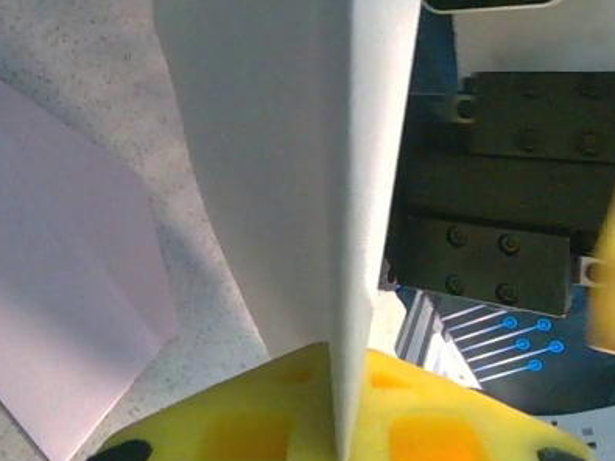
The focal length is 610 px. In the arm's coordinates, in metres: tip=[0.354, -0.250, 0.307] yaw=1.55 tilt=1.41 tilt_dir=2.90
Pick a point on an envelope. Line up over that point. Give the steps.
Envelope: pixel (7, 254)
Spot straight below the gripper: left of the picture
Offset right in the picture ~ 0.040 m
Offset up in the picture ~ 0.183 m
Picture right, in the arm's axes = (cos(yaw), sin(yaw)) = (cos(1.55), sin(1.55)) = (0.021, 1.000)
Picture up, in the arm's axes = (-sin(yaw), cos(yaw)) = (-1.000, 0.021)
Move = offset right * picture right + offset up * picture up = 0.040 * (0.021, 1.000) + 0.183 * (-1.000, 0.021) = (-0.182, 0.044) m
Target = tip + move = (0.354, -0.250) + (-0.182, 0.044) = (0.172, -0.206) m
Length of the move = sqrt((-0.182)**2 + 0.044**2) = 0.187 m
Already lined up (within 0.02 m)? 0.187 >= 0.02, so no
